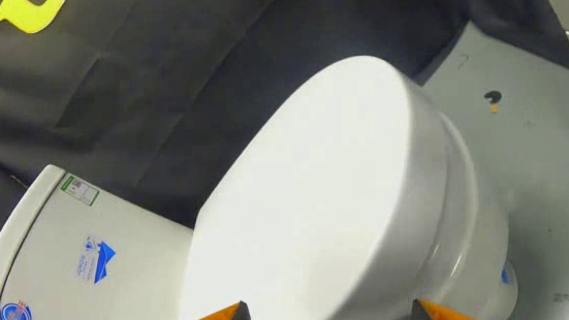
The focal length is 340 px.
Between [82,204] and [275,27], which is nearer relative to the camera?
[82,204]

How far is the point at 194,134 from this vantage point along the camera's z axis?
1109mm

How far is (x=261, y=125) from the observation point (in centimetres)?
111.5

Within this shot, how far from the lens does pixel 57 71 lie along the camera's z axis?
96.0 centimetres

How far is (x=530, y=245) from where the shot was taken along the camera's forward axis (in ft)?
1.484

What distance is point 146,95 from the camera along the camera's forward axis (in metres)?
1.037

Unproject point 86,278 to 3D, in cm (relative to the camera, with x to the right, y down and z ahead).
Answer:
(-29.4, 18.8, 40.0)

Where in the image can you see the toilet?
(387, 236)

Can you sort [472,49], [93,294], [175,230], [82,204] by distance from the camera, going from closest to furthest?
[93,294], [82,204], [175,230], [472,49]

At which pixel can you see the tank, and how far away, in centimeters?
[77, 267], 40.2 centimeters

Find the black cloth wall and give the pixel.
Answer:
(128, 40)

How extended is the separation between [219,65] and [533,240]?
3.225 ft

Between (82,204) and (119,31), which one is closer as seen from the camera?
(82,204)

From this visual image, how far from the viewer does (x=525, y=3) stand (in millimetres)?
697

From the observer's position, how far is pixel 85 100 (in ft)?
3.324

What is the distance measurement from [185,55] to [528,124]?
0.983 m

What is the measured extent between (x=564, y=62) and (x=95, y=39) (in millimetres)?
1409

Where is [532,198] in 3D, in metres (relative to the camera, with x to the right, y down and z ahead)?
(0.458, 0.082, 0.506)

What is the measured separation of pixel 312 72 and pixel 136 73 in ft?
1.891

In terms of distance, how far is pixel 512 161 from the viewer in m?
0.595

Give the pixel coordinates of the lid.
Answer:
(325,205)
